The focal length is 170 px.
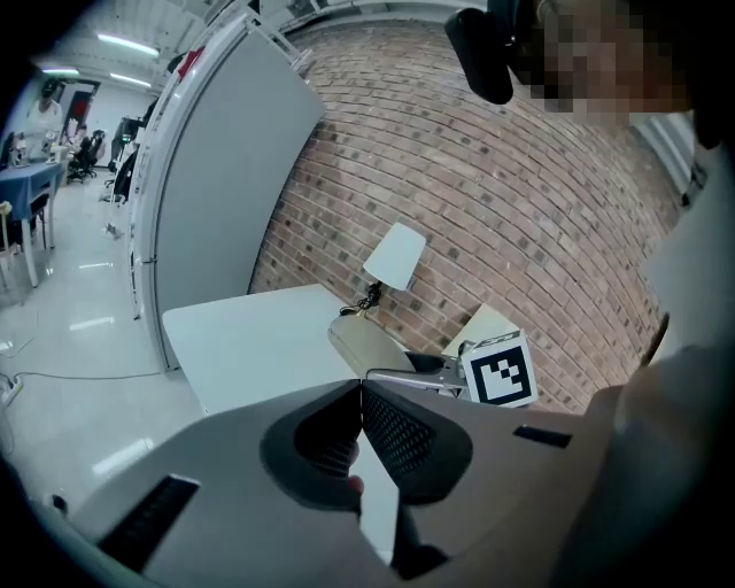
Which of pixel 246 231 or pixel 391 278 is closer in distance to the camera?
pixel 391 278

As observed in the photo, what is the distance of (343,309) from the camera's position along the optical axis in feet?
2.163

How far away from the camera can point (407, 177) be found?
592 mm

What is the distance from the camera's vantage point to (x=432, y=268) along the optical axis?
62.1cm

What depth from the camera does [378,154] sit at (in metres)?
0.609

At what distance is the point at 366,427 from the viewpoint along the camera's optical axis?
0.095m

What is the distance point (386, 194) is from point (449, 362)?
64.2 cm

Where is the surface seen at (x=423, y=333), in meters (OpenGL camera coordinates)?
(0.232, -0.161, -0.674)

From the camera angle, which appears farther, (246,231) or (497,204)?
(246,231)

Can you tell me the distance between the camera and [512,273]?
1.703 ft

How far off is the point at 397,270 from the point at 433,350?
388 mm

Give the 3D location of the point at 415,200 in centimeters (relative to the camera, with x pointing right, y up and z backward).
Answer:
(18.7, 35.8, -59.9)

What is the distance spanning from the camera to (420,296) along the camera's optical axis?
654mm

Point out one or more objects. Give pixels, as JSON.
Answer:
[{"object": "case", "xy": [365, 343]}]

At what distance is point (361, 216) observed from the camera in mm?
682

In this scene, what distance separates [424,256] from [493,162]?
0.464m

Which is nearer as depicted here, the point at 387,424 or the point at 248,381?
the point at 387,424

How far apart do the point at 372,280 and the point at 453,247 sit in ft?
1.112
